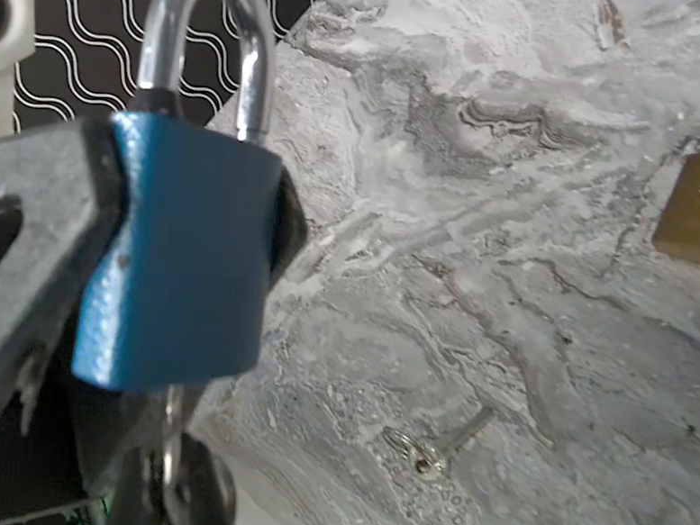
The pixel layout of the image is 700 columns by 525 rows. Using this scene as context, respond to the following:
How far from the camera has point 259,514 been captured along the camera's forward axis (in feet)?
1.120

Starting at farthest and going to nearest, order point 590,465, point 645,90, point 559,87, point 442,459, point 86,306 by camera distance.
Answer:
point 559,87 > point 645,90 > point 442,459 > point 590,465 > point 86,306

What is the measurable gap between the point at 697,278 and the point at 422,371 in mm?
119

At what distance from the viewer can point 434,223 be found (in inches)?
15.19

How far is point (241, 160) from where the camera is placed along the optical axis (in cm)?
9.2

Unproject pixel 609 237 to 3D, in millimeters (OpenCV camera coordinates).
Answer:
(114, -15, 334)

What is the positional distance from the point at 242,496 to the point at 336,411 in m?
0.067

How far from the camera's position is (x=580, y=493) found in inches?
11.29

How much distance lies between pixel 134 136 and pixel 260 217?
0.086 feet

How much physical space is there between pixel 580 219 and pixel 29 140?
309mm

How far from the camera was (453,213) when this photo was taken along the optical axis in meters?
0.381

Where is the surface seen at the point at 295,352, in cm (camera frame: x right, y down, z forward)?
(-3.6, 4.9, 38.4)

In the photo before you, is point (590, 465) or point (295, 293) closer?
point (590, 465)

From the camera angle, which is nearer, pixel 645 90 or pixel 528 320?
pixel 528 320

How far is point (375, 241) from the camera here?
39.9 centimetres

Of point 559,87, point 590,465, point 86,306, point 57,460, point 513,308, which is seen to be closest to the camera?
point 86,306

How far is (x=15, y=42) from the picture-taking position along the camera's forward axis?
143 mm

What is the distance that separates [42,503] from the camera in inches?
4.98

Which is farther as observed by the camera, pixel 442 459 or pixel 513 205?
pixel 513 205

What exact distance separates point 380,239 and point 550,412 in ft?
0.430

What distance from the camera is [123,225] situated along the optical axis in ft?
0.246

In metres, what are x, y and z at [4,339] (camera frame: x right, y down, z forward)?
(-0.047, 0.011, 0.078)

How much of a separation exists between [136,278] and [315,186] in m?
0.381
